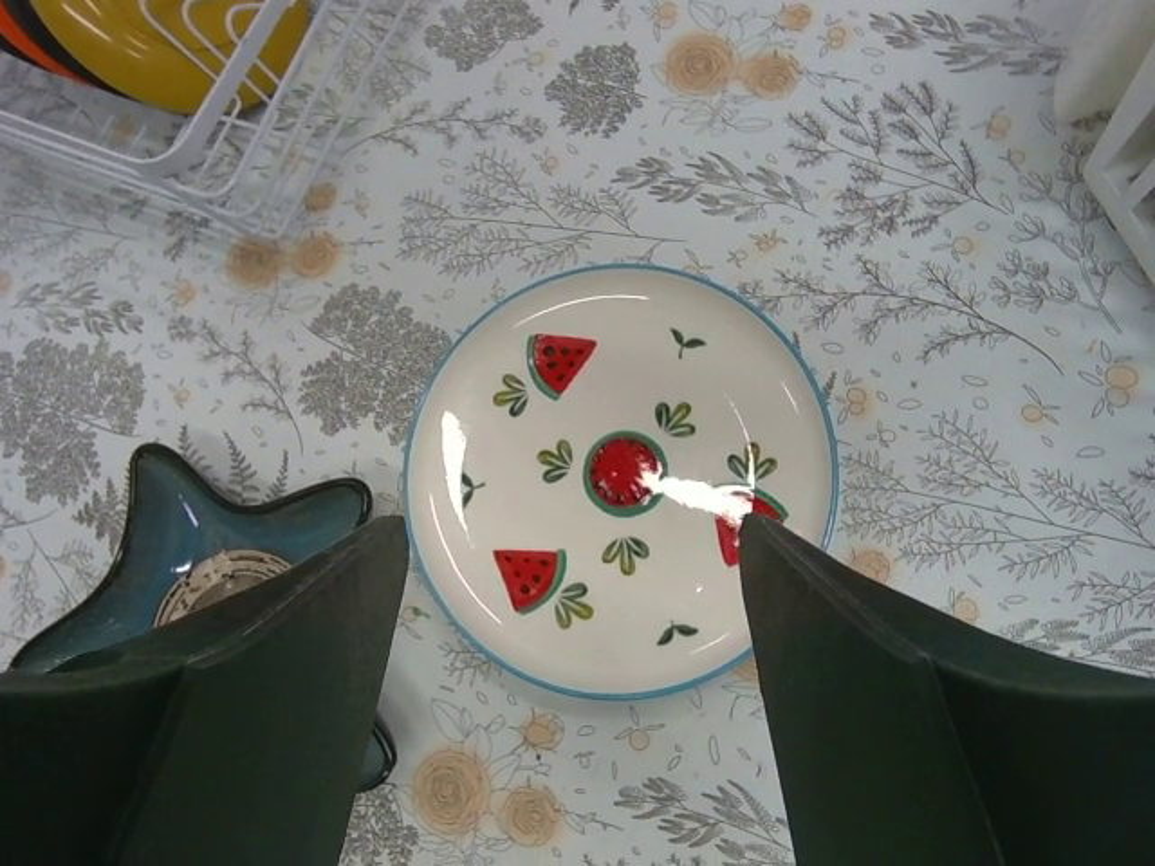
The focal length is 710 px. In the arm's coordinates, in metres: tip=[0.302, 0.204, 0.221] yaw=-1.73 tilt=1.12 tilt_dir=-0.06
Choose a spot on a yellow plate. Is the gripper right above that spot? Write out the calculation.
Yellow plate: pixel (110, 36)
Going straight down, the gripper lands at: (663, 576)
Gap right in the image ≈ -0.290 m
Gap up in the image ≈ 0.292 m
Image right, in the arm's axes = (cos(yaw), sin(yaw)) = (cos(-1.73), sin(-1.73)) = (-0.159, -0.987)
Image up, in the arm's axes = (-sin(yaw), cos(yaw)) = (0.987, -0.159)
Move = gap right * image right + gap up * image up = -0.290 * (-0.159, -0.987) + 0.292 * (0.987, -0.159) = (0.334, 0.240) m
Target = tip + move = (0.302, 0.204) + (0.334, 0.240) = (0.636, 0.444) m
Length of the move = sqrt(0.334^2 + 0.240^2) = 0.411 m
Lined up (within 0.02 m)? 0.411 >= 0.02, so no
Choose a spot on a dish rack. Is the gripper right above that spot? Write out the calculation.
Dish rack: pixel (239, 166)
Going straight down, the gripper lands at: (663, 576)
Gap right in the image ≈ -0.237 m
Gap up in the image ≈ 0.234 m
Image right, in the arm's axes = (cos(yaw), sin(yaw)) = (cos(-1.73), sin(-1.73)) = (-0.159, -0.987)
Image up, in the arm's axes = (-sin(yaw), cos(yaw)) = (0.987, -0.159)
Move = gap right * image right + gap up * image up = -0.237 * (-0.159, -0.987) + 0.234 * (0.987, -0.159) = (0.269, 0.197) m
Target = tip + move = (0.302, 0.204) + (0.269, 0.197) = (0.571, 0.401) m
Length of the move = sqrt(0.269^2 + 0.197^2) = 0.333 m
Lined up (within 0.02 m)? 0.333 >= 0.02, so no
